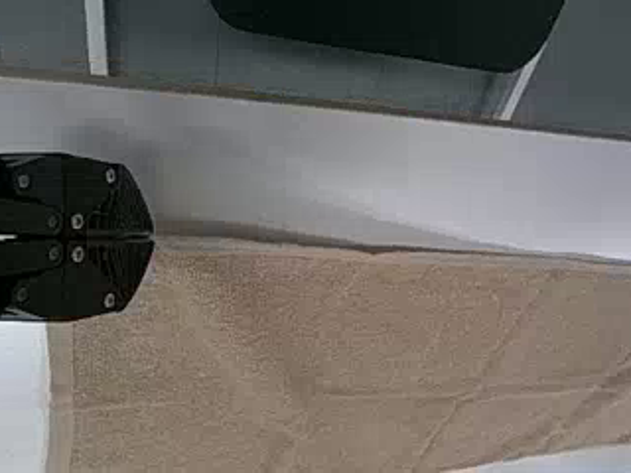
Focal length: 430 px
Q1. Which one is deeper in the image, the spot at pixel column 628, row 253 or the spot at pixel column 328, row 243?
A1. the spot at pixel column 628, row 253

Q2. Which one is deeper in the image, the spot at pixel column 192, row 93 or the spot at pixel column 432, row 428?
A2. the spot at pixel column 432, row 428

Q3. Which one is deeper in the image, the spot at pixel column 557, row 363 or the spot at pixel column 314, row 89?
A3. the spot at pixel column 314, row 89

Q4. what depth is the spot at pixel column 491, row 241 at
A4. approximately 31.5 centimetres

Q5. distance the spot at pixel column 557, row 363 and the spot at pixel column 192, row 93
A5. approximately 44.3 centimetres

